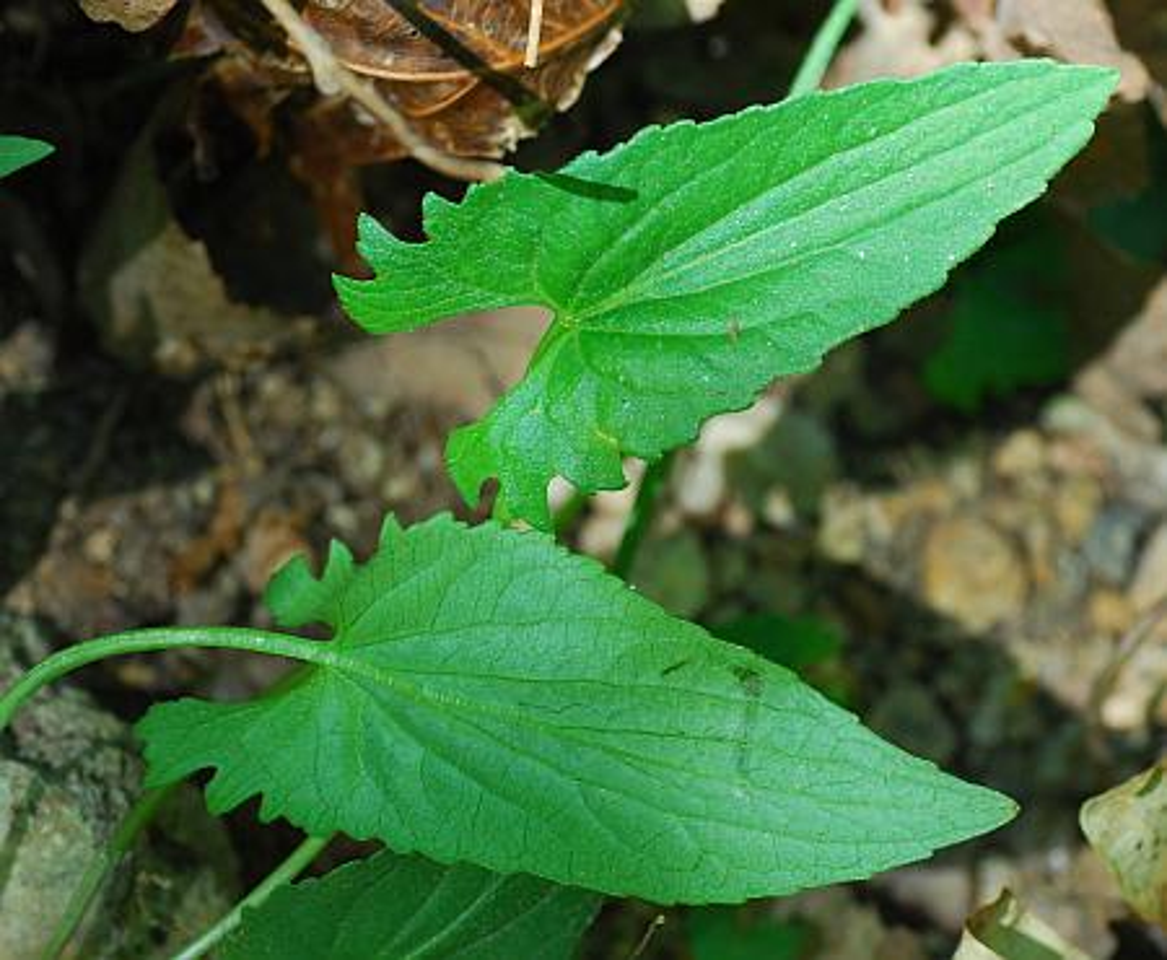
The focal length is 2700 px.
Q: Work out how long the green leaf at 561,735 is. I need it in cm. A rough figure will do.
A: 5 centimetres
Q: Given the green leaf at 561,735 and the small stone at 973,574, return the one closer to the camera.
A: the green leaf
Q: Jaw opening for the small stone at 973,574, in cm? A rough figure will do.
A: 1 centimetre
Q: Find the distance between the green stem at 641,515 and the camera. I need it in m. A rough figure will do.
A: 0.20 metres
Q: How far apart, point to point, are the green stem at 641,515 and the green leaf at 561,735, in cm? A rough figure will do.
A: 4 centimetres
